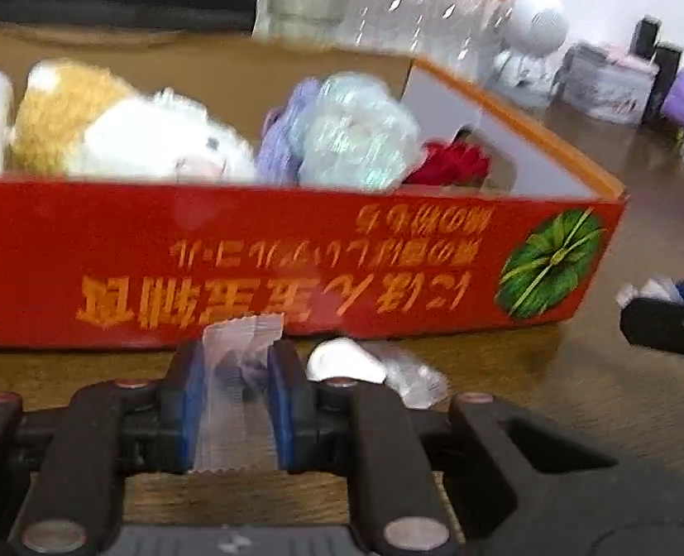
### If I'm looking through this camera, how far away is the spot at (x=583, y=254)?
1: 6.7 cm
2: 27.5 cm
3: 13.6 cm
4: 3.3 cm
2

### If I'm looking through this camera, how far away is the spot at (x=272, y=247)?
1: 12.8 cm
2: 7.9 cm
3: 4.9 cm
4: 20.8 cm
4

### If I'm looking through this camera, how far away is the spot at (x=483, y=529)?
1: 17.6 cm
2: 8.2 cm
3: 3.8 cm
2

### If I'm looking through this camera, how far away is the spot at (x=523, y=212)?
1: 7.1 cm
2: 44.7 cm
3: 13.2 cm
4: 24.3 cm
4

### If I'm looking through this camera, how far away is the spot at (x=193, y=123)?
1: 15.9 cm
2: 26.5 cm
3: 44.2 cm
2

### If I'm looking through this camera, how far away is the spot at (x=599, y=0)?
1: 129.1 cm
2: 71.1 cm
3: 21.5 cm
4: 39.1 cm
2

